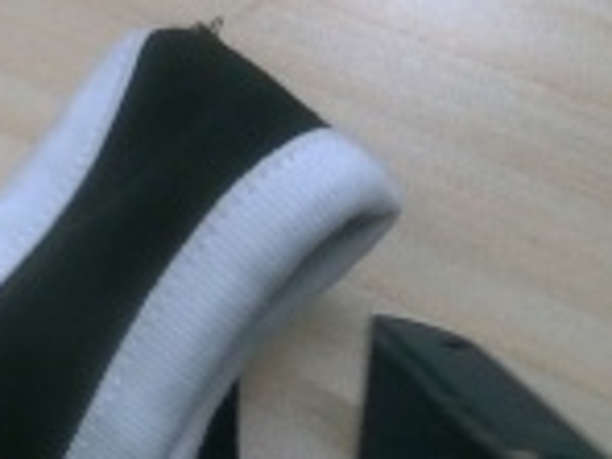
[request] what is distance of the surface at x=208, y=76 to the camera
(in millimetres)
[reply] Its depth is about 127mm.
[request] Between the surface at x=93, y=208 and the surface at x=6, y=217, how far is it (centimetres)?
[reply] About 1.2cm apart.
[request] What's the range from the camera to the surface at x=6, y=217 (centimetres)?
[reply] Somewhere near 11.4cm.
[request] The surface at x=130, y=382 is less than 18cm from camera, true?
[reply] Yep
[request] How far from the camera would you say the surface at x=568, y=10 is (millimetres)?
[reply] It's roughly 172mm from the lens.
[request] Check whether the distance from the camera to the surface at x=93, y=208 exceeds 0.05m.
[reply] Yep
